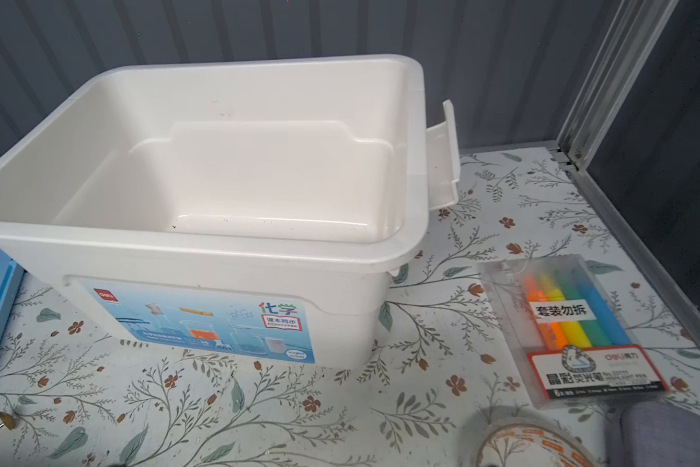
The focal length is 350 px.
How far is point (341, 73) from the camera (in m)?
0.323
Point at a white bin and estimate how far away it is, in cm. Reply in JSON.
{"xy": [218, 199], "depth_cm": 45.0}
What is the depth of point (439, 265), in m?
0.386
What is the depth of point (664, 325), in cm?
31.7
